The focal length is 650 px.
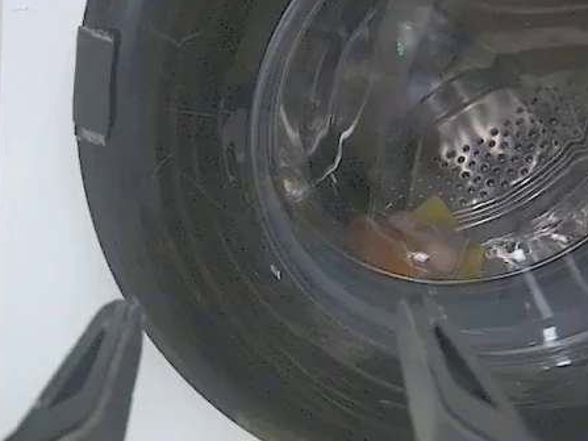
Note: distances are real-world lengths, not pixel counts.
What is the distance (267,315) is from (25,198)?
179mm

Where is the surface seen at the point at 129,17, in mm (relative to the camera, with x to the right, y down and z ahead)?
(-88, -107, 348)

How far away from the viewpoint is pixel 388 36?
404 millimetres

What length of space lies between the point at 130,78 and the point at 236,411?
0.230 meters

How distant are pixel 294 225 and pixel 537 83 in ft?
0.592

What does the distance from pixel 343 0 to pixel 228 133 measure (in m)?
0.102

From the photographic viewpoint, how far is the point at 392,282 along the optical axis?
18.56 inches

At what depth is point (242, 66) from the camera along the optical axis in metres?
0.387

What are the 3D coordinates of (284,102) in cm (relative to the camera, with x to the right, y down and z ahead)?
(-0.7, -7.3, 41.4)

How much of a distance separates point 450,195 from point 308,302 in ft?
0.404

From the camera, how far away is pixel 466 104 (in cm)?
42.7

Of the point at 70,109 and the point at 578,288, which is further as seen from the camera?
the point at 578,288

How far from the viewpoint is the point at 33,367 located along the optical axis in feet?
1.596

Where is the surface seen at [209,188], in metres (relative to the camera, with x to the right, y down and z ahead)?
(-0.053, -0.019, 0.399)

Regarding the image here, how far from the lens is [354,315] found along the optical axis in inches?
18.10

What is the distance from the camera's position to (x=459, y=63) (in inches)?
16.32

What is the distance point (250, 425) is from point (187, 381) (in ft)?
0.178

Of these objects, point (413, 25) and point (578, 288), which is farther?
point (578, 288)

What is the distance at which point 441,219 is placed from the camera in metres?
0.460

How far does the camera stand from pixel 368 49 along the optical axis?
1.339ft
